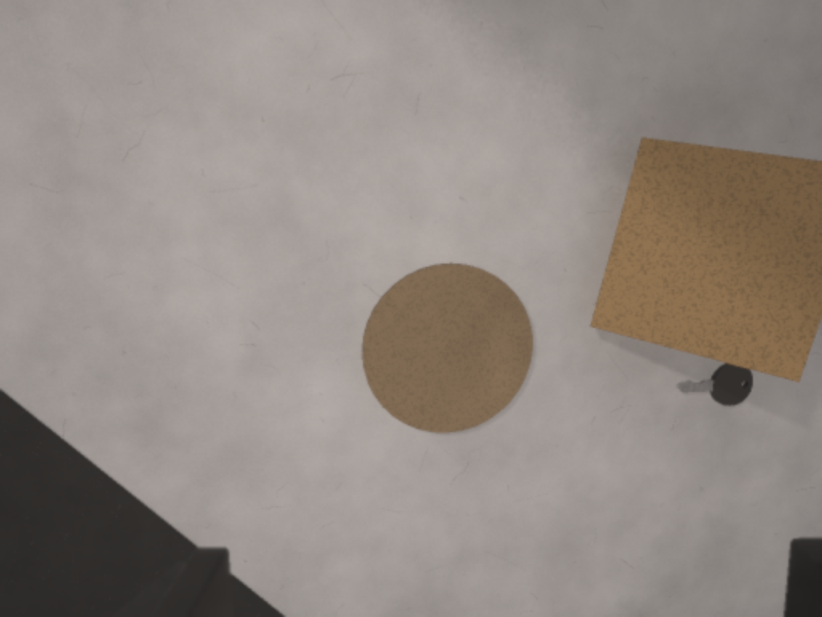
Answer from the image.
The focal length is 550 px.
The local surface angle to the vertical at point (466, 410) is 90°.
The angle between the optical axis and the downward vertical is 15°.
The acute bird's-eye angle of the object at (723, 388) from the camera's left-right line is 19°.
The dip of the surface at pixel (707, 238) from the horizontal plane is 35°.
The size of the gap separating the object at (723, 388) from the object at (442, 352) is 9.2 cm.
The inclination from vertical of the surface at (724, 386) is 90°.
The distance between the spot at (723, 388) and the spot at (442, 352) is 16.9 cm.
